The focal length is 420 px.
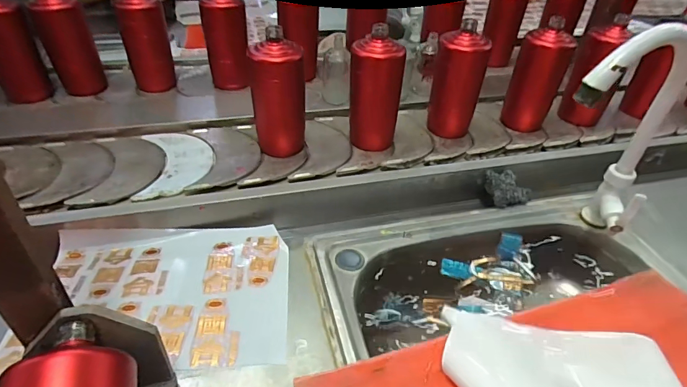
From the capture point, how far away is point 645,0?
1.611m

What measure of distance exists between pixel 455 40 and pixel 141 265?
0.569m

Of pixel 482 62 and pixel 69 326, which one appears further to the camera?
pixel 482 62

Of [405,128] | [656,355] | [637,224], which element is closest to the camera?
[656,355]

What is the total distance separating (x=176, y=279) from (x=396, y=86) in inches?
16.65

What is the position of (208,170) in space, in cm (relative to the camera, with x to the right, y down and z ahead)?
(-21.1, -3.5, 64.7)

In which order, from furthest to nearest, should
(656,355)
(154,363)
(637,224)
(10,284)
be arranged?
(637,224) > (656,355) > (154,363) > (10,284)

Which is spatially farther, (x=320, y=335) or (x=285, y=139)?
(x=285, y=139)

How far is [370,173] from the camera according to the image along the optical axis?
0.667 m

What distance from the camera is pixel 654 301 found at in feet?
1.657

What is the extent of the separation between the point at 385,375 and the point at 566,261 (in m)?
0.383

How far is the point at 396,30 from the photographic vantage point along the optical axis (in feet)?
4.193

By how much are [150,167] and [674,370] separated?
707mm

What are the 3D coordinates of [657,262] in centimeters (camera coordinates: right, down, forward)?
(43.0, 9.4, 56.9)

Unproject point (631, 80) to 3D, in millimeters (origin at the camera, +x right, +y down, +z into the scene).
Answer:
(585, -230, 845)

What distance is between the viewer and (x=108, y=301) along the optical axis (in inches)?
18.85

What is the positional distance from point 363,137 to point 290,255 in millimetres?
250

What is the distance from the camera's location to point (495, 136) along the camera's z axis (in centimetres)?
75.3

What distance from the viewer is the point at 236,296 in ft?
1.647

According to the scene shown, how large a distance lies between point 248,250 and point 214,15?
0.472 metres

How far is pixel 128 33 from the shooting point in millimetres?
765

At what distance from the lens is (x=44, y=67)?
2.584 ft
